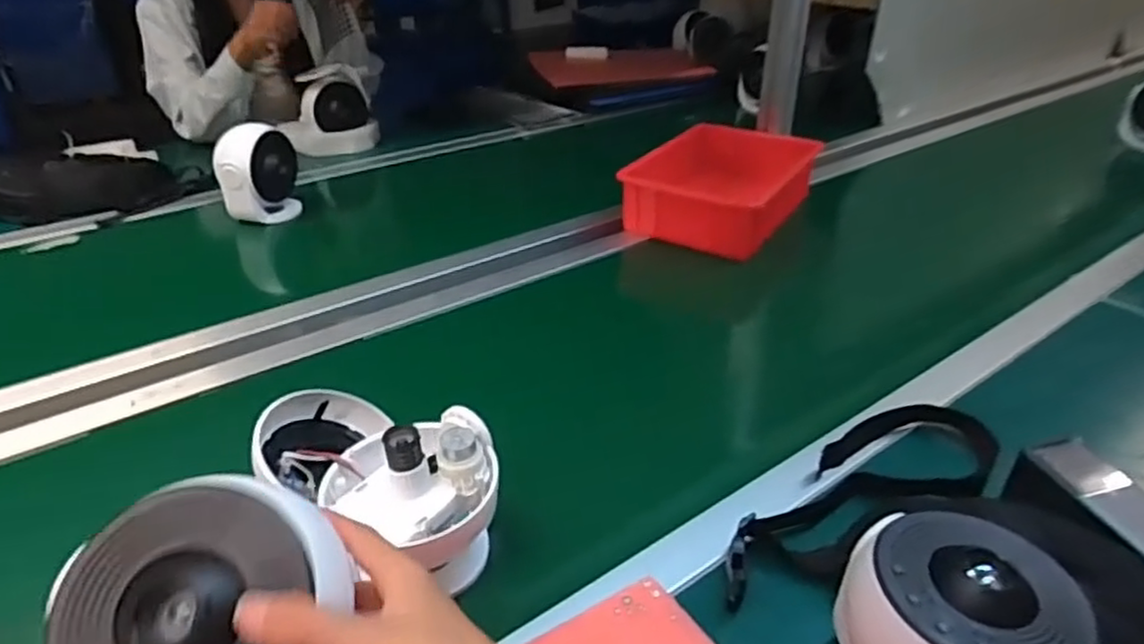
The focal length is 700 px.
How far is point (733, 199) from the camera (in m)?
1.006
